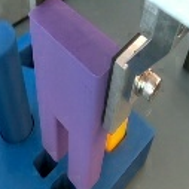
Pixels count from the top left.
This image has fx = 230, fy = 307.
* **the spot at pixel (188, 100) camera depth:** 38.5cm
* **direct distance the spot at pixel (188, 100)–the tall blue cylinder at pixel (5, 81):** 28.7cm
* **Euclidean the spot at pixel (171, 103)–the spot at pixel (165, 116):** 2.4cm
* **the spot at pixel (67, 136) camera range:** 20.1cm
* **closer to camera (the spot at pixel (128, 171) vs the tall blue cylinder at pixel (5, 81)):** the tall blue cylinder at pixel (5, 81)
